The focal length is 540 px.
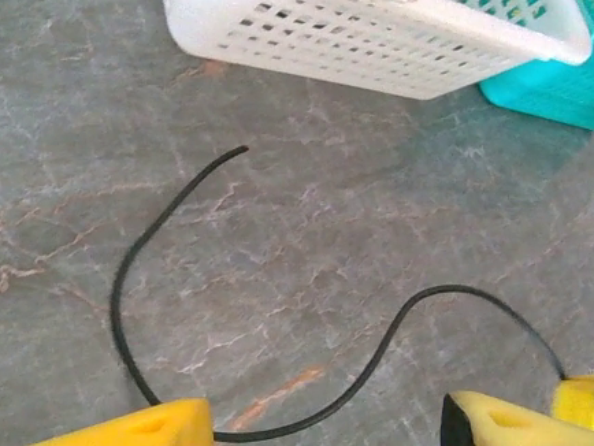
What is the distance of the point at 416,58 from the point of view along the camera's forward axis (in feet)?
0.964

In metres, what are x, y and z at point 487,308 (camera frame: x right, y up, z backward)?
(0.119, -0.053, -0.330)

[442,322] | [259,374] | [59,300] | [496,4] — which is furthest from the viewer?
[496,4]

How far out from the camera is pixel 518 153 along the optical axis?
0.428m

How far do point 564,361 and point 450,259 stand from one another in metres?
0.110

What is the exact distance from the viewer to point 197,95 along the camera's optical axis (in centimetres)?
27.7

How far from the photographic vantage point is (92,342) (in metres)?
0.202

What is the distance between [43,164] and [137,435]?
17.2 cm

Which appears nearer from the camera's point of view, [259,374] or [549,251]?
[259,374]

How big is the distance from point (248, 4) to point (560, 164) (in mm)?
345

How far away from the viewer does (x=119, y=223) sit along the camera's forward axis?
0.227 m

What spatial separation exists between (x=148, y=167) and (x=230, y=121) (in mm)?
56

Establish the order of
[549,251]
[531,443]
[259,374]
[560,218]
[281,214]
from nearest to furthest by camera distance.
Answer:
1. [531,443]
2. [259,374]
3. [281,214]
4. [549,251]
5. [560,218]

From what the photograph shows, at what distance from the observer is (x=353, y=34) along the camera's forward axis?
26.1 centimetres

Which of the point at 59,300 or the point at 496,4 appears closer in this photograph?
the point at 59,300

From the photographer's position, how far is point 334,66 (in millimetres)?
300

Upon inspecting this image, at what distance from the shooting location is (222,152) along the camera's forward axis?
0.270 metres

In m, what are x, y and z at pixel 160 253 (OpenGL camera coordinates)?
(-0.058, -0.013, -0.231)

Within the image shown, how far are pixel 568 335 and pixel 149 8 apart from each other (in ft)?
1.104

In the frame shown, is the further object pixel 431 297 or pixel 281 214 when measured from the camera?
pixel 431 297

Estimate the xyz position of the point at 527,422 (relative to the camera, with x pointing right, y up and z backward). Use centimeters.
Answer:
(3.4, -2.9, -7.7)

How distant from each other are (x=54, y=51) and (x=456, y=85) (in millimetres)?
237

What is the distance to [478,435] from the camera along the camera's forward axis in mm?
73
